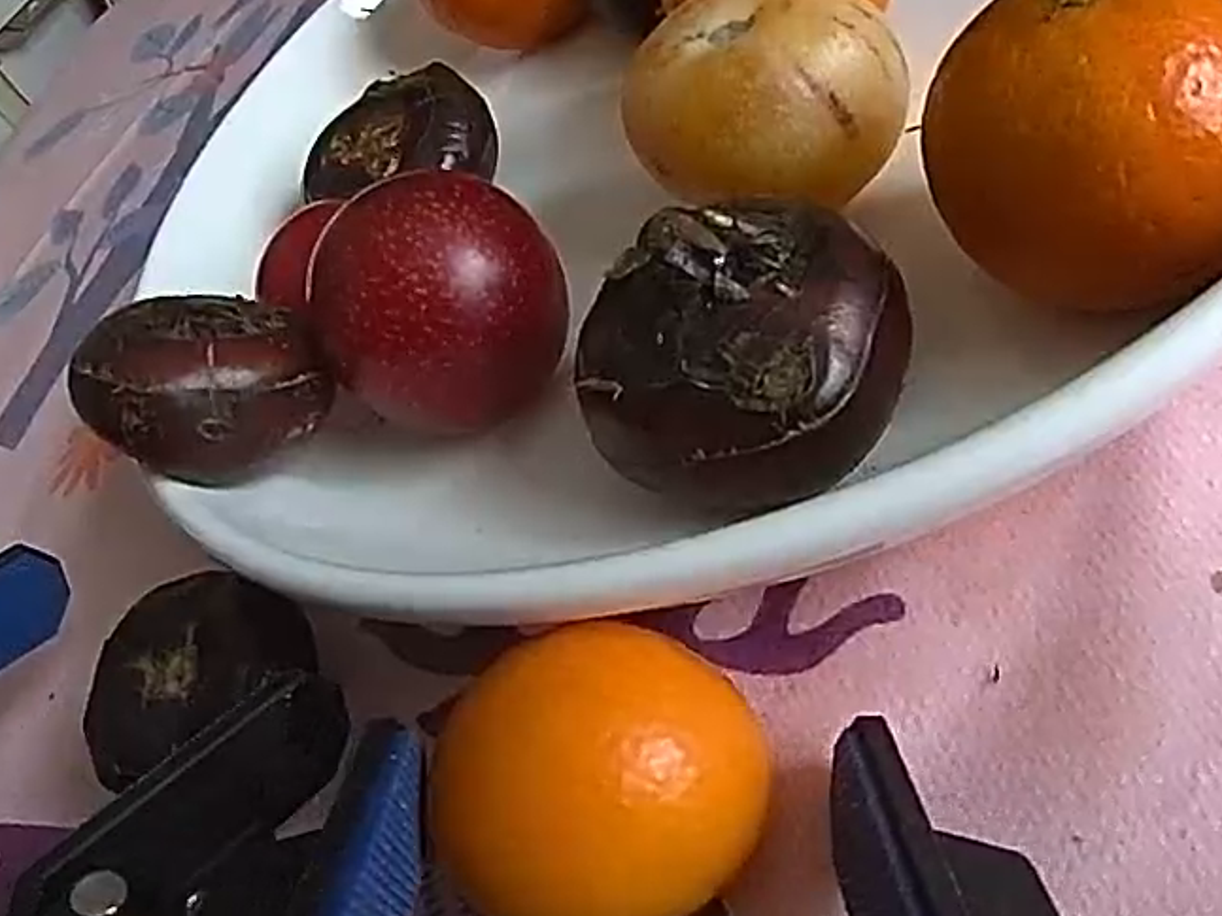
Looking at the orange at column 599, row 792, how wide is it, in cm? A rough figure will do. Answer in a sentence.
Side to side, the width of the orange at column 599, row 792 is about 4 cm.
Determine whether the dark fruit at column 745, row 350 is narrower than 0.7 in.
no
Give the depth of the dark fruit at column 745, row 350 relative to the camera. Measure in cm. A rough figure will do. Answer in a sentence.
The dark fruit at column 745, row 350 is at a depth of 13 cm.
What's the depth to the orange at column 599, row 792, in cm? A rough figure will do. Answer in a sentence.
The orange at column 599, row 792 appears at a camera distance of 11 cm.
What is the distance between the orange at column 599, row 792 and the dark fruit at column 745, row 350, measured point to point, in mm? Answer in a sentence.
From the orange at column 599, row 792 to the dark fruit at column 745, row 350 it is 52 mm.
